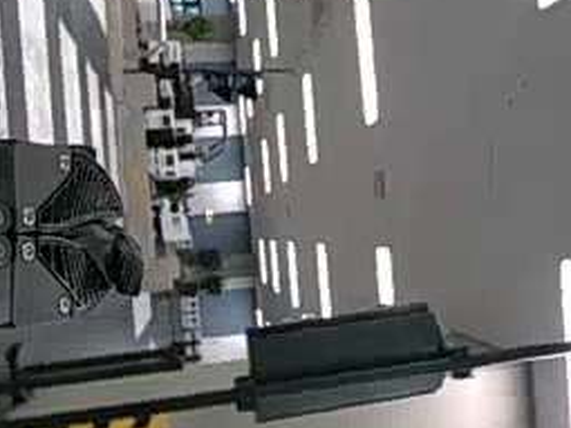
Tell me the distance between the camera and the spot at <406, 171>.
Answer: From the viewpoint of this photo, the spot at <406, 171> is 12.4 ft away.
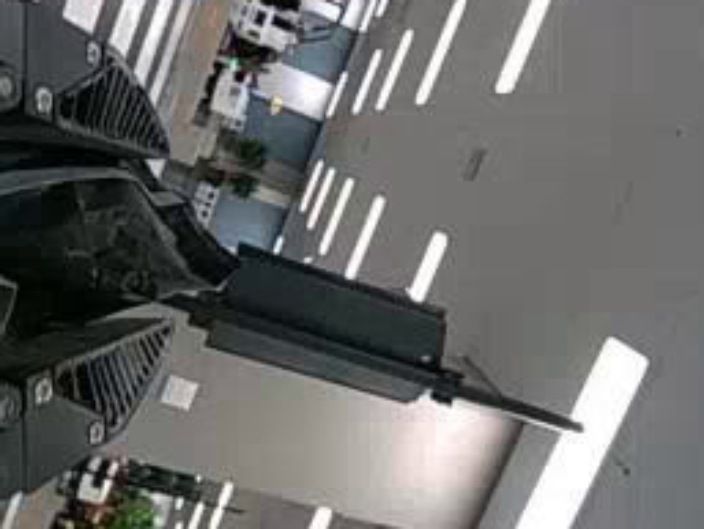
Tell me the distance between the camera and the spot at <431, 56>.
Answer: From the viewpoint of this photo, the spot at <431, 56> is 20.8 ft away.
